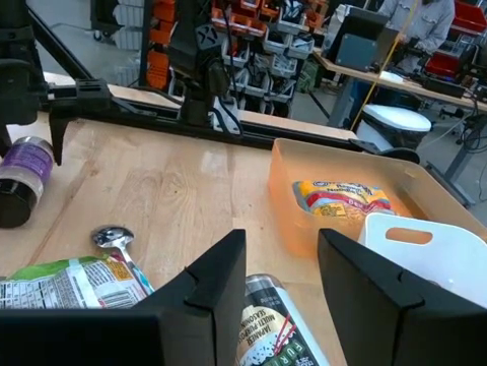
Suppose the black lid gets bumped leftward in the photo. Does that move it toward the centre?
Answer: no
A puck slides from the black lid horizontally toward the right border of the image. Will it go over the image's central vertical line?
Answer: yes
